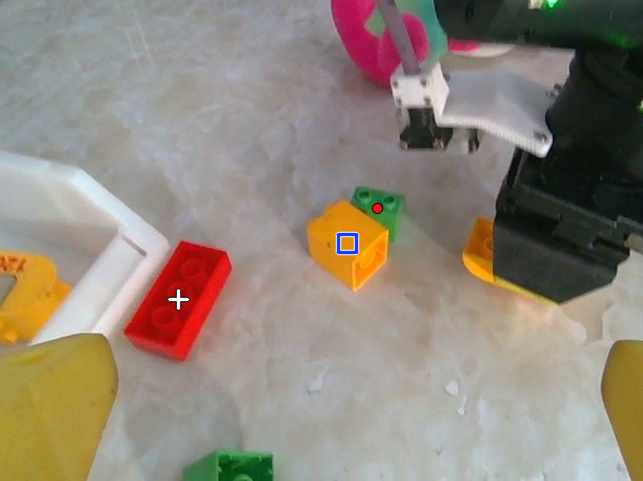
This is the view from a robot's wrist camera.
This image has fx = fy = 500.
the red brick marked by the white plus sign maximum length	0.065 m.
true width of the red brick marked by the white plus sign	0.035 m.
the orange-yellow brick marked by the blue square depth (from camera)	0.289 m.
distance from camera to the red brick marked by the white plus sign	0.277 m.
